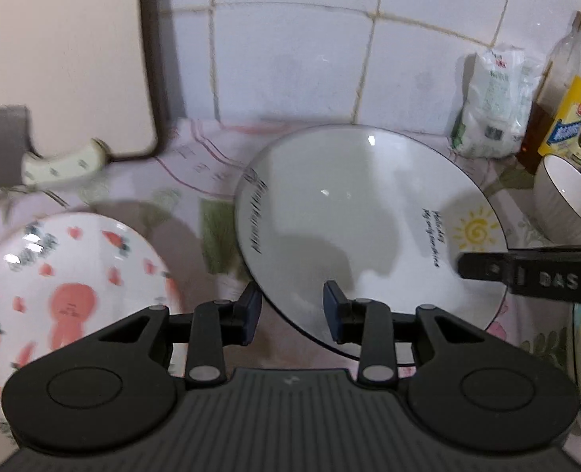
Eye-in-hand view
Question: Depth-wise, the strawberry plate at x=68, y=275 or pixel x=438, y=41: which comes first? Use a full sentence.
Answer: Of the strawberry plate at x=68, y=275 and pixel x=438, y=41, nearest the camera position is the strawberry plate at x=68, y=275.

Question: Say the depth of the sunshine plate at x=365, y=220. Use a full sentence.
Answer: The image puts the sunshine plate at x=365, y=220 at a depth of 22.2 centimetres.

Question: Measure how much further back pixel x=493, y=90 is relative to pixel x=231, y=285. Use a full sentence.
Answer: Behind pixel x=231, y=285, at a greater camera distance, sits pixel x=493, y=90, by 3.9 centimetres.

Question: Is it pixel x=331, y=39 or pixel x=254, y=224 that's closer to the camera? Use a full sentence.
Answer: In the depth comparison of pixel x=331, y=39 and pixel x=254, y=224, the closer one is pixel x=254, y=224.

Question: distance from camera to pixel x=404, y=231? Use a full sentence.
Answer: From the viewpoint of this photo, pixel x=404, y=231 is 21.7 centimetres away.

Question: For this image, determine the depth of pixel x=245, y=425. Use a full sentence.
Answer: The depth of pixel x=245, y=425 is 4.7 centimetres.

Question: how far between the sunshine plate at x=365, y=220 and pixel x=245, y=425
Use a full sentence.
Answer: The distance of the sunshine plate at x=365, y=220 from pixel x=245, y=425 is about 19.3 centimetres.

